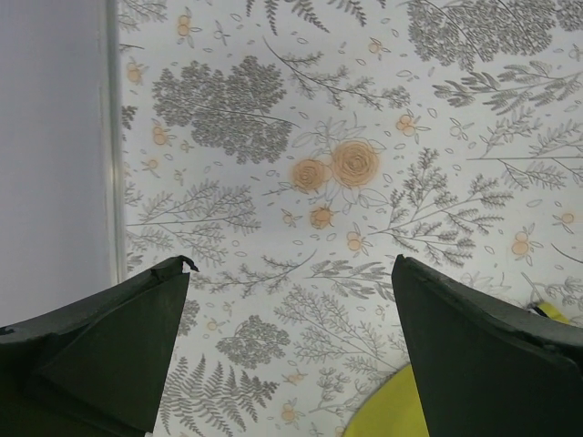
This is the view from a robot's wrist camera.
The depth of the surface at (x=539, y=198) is 288 millimetres.
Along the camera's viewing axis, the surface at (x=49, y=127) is 322 millimetres out.
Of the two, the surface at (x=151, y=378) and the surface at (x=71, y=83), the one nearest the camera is the surface at (x=151, y=378).
